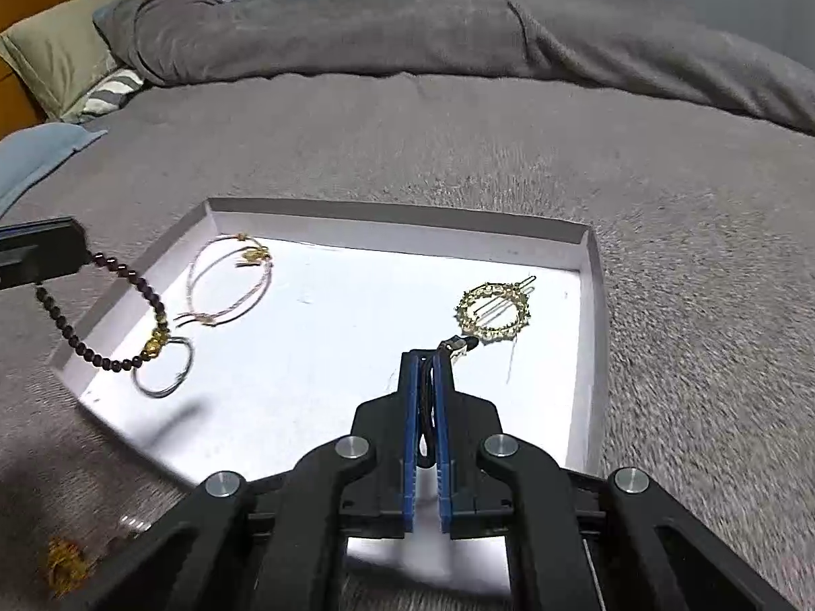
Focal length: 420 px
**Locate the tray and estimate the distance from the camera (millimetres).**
400,212, 259 mm

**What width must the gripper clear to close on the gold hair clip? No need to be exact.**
41 mm.

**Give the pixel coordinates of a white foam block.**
Not in the image.

